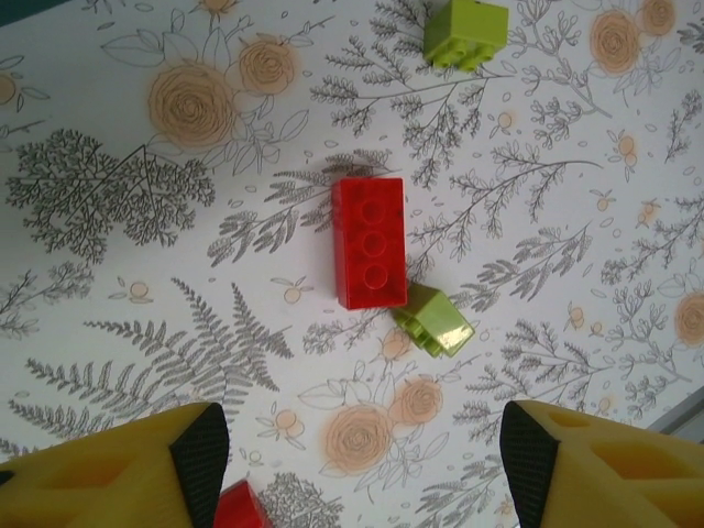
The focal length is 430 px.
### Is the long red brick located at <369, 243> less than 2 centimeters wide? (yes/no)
no

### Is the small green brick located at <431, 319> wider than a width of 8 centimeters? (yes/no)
no

